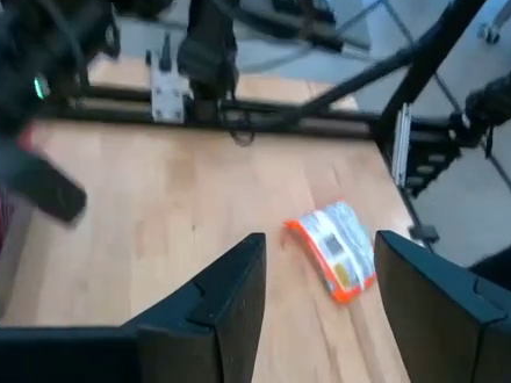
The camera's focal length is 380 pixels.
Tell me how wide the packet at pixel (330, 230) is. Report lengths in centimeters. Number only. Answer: 13.2
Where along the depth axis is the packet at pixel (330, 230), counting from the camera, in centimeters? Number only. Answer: 55.4
